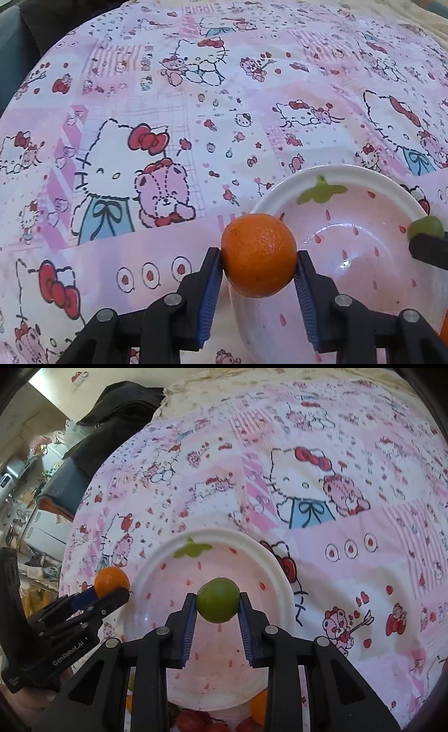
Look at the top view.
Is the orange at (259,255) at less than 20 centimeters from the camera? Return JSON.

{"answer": true}

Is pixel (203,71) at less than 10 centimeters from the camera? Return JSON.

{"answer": false}

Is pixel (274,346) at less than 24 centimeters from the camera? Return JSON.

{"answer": true}

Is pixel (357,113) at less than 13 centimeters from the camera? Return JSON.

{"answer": false}

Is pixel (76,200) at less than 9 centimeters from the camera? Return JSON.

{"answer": false}

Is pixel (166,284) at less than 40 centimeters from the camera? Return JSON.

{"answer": true}

